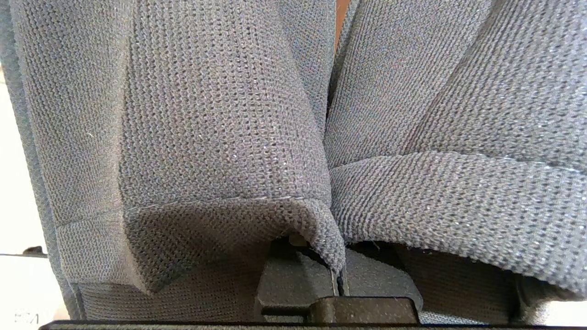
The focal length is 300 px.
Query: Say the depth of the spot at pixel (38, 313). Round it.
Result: 0.37 metres
